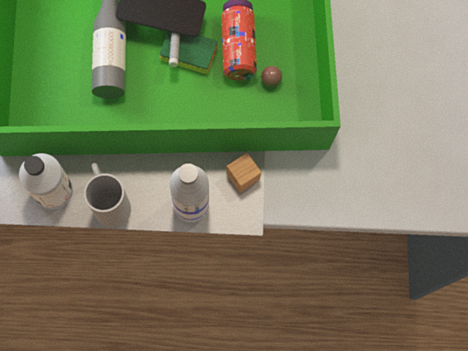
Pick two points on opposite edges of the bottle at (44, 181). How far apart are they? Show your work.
Physical size ~ 6.7 cm
Opposite edges: (30, 194), (61, 168)
Size in pixels = sqrt((61 - 30)**2 + (194 - 168)**2) = 40 px
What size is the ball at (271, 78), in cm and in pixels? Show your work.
Physical size ~ 3.8 cm
Opposite edges: (271, 66), (271, 86)
Size in pixels = 86 - 66 = 20 px
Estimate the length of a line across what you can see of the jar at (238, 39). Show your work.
Physical size ~ 6.1 cm
Opposite edges: (222, 40), (255, 39)
Size in pixels = sqrt((255 - 222)**2 + (40 - 39)**2) = 33 px
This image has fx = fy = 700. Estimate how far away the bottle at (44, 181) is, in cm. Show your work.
Depth = focal length * physical size / size in pixels = 700 * 6.7 / 40 = 117.2 cm
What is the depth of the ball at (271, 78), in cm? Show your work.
Depth = focal length * physical size / size in pixels = 700 * 3.8 / 20 = 133.0 cm
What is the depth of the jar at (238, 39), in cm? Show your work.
Depth = focal length * physical size / size in pixels = 700 * 6.1 / 33 = 129.4 cm
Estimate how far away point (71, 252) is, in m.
2.050
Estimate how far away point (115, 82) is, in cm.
126.6
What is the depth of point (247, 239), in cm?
207.8
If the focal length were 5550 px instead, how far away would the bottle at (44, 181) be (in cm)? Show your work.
Depth = focal length * physical size / size in pixels = 5550 * 6.7 / 40 = 929.6 cm
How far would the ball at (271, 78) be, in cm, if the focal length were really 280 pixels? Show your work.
Depth = focal length * physical size / size in pixels = 280 * 3.8 / 20 = 53.2 cm
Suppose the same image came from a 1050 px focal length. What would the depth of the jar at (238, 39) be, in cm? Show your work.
Depth = focal length * physical size / size in pixels = 1050 * 6.1 / 33 = 194.1 cm
